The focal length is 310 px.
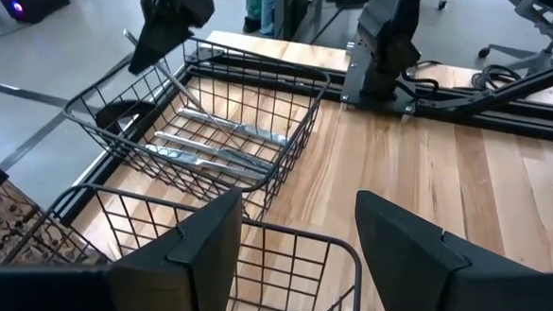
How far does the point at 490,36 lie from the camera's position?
95.22 inches

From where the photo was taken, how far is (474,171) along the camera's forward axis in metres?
0.462

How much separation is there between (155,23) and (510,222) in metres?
0.497

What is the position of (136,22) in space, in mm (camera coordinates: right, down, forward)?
(-1215, -1157, 2623)

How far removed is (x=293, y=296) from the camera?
1.134 feet

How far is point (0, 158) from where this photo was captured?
164.6 centimetres

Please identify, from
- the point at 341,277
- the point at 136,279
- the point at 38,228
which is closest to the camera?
the point at 136,279

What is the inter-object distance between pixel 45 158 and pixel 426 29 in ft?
9.337

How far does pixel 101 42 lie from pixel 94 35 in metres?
0.152

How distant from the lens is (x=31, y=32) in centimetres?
254.8

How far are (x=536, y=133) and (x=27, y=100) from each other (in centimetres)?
255.7

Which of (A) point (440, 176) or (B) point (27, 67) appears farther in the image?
(B) point (27, 67)

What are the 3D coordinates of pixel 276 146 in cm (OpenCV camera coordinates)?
(0.0, -1.6, 50.4)

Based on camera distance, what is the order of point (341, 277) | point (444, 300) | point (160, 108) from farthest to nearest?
point (160, 108) → point (341, 277) → point (444, 300)

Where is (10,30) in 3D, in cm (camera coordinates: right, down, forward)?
(-227.2, -106.7, 256.4)

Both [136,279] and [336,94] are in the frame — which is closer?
[136,279]

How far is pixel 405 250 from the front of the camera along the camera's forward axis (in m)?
0.074

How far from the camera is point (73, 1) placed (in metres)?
2.930

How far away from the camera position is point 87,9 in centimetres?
279.7

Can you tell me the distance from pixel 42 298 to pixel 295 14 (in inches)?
85.85

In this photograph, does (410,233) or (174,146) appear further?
(174,146)

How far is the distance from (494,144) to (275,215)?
0.382 m

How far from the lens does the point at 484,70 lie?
59.5 cm
